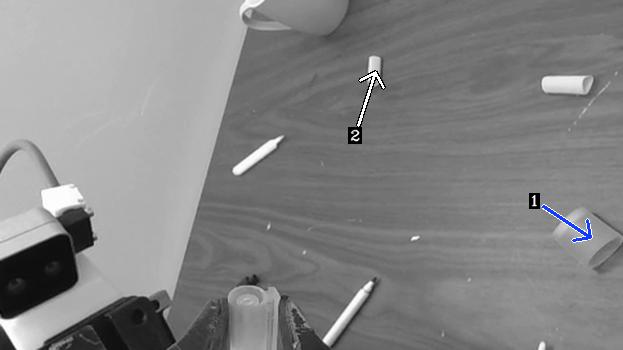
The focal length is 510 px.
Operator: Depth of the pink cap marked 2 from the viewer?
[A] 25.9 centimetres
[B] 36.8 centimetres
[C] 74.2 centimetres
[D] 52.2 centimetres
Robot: D
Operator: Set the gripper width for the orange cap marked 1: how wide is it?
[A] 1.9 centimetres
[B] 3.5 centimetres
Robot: B
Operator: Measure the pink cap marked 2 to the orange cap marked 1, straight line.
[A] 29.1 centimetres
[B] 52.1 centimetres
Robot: A
